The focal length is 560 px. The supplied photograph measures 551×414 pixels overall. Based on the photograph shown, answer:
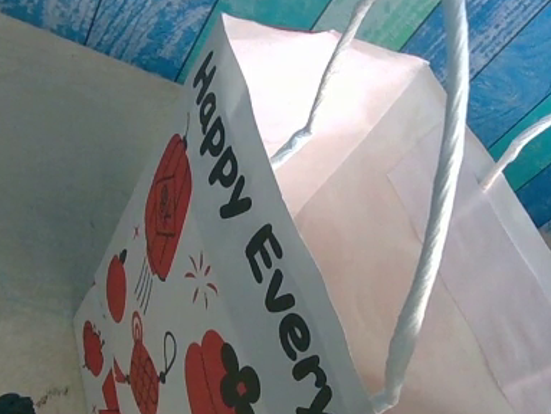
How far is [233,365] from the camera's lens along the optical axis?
0.182m

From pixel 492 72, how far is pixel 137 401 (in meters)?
0.521

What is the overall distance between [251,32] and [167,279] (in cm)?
10.1

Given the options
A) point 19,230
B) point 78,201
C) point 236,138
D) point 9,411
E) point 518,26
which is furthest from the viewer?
point 518,26

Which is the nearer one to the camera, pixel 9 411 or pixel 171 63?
pixel 9 411

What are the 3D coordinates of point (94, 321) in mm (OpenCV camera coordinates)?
(-106, 67, 329)

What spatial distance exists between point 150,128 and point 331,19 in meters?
0.207

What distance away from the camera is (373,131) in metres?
0.294

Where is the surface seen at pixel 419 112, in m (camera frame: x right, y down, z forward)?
(0.069, -0.045, 0.268)

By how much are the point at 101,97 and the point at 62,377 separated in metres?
0.262

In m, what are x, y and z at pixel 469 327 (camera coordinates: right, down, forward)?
(0.088, 0.055, 0.251)

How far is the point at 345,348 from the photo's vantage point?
139 mm

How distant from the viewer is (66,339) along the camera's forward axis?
37.3cm

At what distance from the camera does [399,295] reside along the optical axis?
286mm

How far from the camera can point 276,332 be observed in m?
0.162

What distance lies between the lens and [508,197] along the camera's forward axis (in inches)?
9.23

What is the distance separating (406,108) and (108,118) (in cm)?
31.5

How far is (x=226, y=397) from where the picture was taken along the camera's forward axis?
0.614 ft

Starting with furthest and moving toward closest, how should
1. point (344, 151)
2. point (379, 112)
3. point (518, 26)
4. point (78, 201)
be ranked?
point (518, 26) > point (78, 201) > point (344, 151) > point (379, 112)

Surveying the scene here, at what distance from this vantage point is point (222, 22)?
202mm

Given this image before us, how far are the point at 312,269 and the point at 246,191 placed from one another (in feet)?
0.124

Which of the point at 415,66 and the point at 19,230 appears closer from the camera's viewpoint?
the point at 415,66

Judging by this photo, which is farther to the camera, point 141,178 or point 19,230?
point 19,230
